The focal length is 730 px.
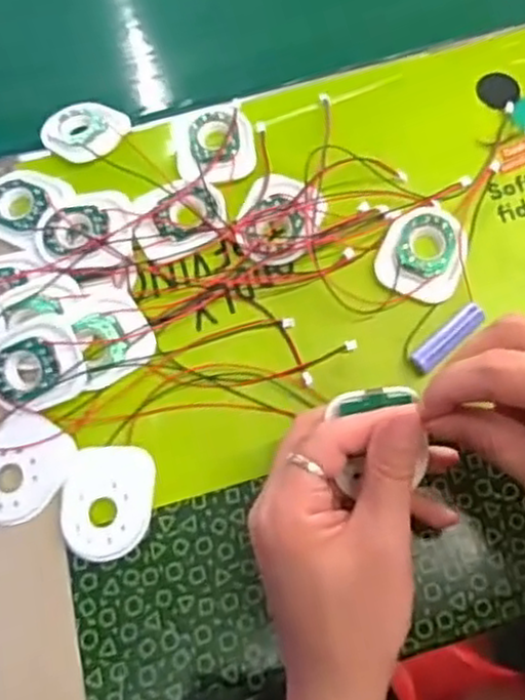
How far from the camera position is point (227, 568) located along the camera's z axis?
39.6 centimetres

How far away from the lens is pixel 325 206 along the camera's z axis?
43.4 centimetres

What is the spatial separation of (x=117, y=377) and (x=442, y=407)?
19.4 centimetres

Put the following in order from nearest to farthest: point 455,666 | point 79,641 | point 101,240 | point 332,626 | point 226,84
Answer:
point 332,626, point 79,641, point 101,240, point 455,666, point 226,84

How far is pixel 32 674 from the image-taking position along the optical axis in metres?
0.399

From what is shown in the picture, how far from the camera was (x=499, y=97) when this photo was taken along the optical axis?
45.4 cm

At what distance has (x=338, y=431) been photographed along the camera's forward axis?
33.1 cm

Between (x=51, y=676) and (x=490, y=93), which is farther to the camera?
(x=490, y=93)

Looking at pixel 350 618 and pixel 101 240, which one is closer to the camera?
pixel 350 618

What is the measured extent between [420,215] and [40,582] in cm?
29.5

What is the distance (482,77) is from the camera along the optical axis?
464 mm

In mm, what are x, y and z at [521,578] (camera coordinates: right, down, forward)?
(132, 115, 377)

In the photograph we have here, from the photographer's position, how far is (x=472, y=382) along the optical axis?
301 millimetres

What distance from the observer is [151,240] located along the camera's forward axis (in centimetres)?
44.5

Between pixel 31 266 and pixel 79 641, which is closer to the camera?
pixel 79 641

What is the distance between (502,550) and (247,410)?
15.4 centimetres

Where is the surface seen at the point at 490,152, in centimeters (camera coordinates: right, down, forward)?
(14.6, -12.7, 44.6)

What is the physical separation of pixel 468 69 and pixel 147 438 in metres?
0.316

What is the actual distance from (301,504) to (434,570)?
0.104m

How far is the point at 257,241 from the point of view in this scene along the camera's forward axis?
43.9 cm

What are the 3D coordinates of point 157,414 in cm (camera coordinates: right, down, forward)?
(-5.9, 3.5, 42.1)

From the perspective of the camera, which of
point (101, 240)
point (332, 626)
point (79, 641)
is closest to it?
point (332, 626)

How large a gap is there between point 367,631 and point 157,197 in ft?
0.899
